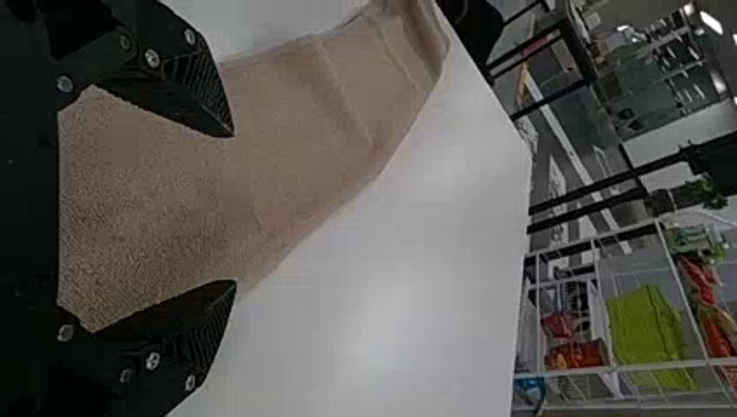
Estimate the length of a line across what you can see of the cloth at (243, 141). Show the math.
Actual size ≈ 18.5 cm
Opposite edges: (221, 68), (281, 259)
Apparent size = sqrt((281 - 221)^2 + (259 - 68)^2) = 200 px
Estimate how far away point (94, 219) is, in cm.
22.6
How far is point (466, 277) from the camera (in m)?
0.53
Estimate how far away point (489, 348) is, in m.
0.50
